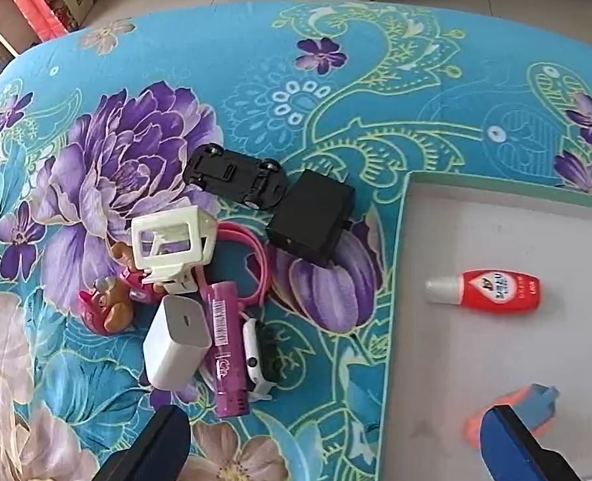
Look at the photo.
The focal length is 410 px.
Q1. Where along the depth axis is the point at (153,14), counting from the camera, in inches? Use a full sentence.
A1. The range from the camera to the point at (153,14) is 15.7 inches.

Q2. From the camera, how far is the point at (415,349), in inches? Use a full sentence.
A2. In camera coordinates, the point at (415,349) has a depth of 9.1 inches.

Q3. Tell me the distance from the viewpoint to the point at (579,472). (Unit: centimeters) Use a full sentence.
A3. The range from the camera to the point at (579,472) is 18.2 centimeters.

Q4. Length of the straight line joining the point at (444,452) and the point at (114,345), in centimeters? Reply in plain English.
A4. Straight-line distance, the point at (444,452) to the point at (114,345): 23.6 centimeters.

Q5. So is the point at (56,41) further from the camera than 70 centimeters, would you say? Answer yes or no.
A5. no

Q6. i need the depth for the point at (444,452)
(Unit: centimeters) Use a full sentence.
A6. The point at (444,452) has a depth from the camera of 20.6 centimeters.

